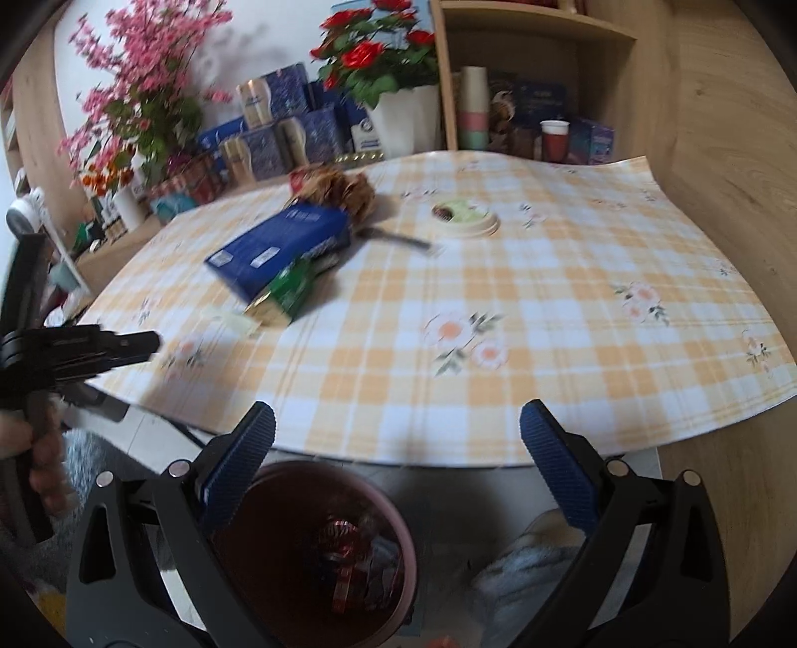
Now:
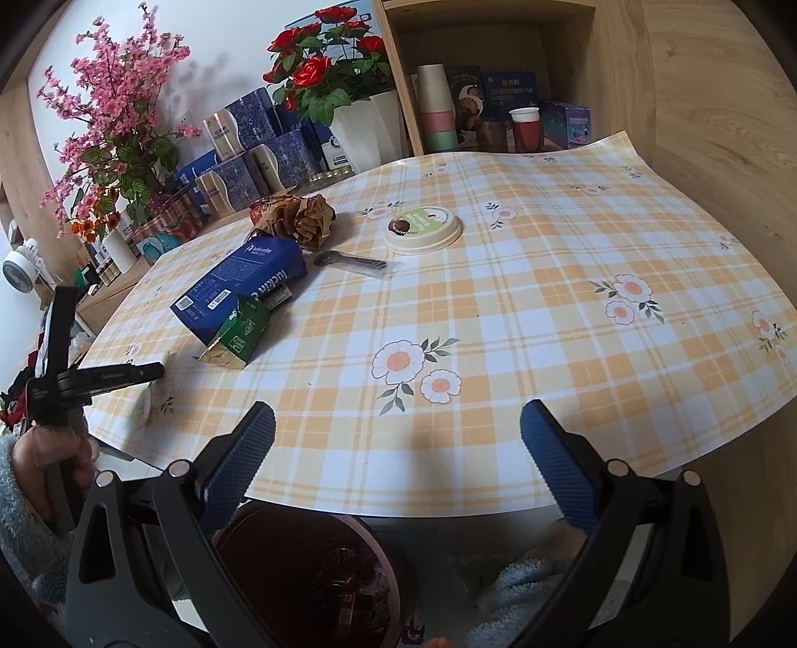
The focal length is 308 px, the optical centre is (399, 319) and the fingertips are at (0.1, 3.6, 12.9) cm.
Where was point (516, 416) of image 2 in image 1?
[554, 385]
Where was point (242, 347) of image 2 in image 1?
[291, 304]
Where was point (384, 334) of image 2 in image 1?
[435, 305]
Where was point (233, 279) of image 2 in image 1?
[278, 241]
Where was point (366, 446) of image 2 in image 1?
[425, 403]
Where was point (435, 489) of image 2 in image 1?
[492, 442]
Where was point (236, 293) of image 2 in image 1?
[286, 252]
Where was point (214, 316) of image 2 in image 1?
[261, 272]
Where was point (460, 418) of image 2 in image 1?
[508, 383]
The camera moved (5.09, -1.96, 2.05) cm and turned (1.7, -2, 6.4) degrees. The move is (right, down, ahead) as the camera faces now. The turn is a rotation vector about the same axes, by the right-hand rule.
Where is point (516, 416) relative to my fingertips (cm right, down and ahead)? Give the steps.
Match in image 1: (554, 385)
Lens distortion: too large to triangulate
Estimated depth: about 16.7 cm
Right of the camera: about 7.0 cm
Down from the camera: about 5.8 cm
From the fingertips = (right, down, depth) - fingertips = (7.0, 5.8, 16.7) - (0.1, 3.6, 12.9) = (6.9, 2.2, 3.8) cm
Between the fingers? no
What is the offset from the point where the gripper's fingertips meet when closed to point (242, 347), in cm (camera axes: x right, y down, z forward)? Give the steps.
Match in image 1: (291, 304)
Lens distortion: too large to triangulate
Estimated depth: about 24.9 cm
Right of the camera: about -14.0 cm
Down from the camera: about 2.5 cm
From the fingertips = (right, down, depth) - fingertips = (-14.0, 2.5, 24.9) - (0.1, 3.6, 12.9) = (-14.1, -1.1, 12.0) cm
Between the fingers? no
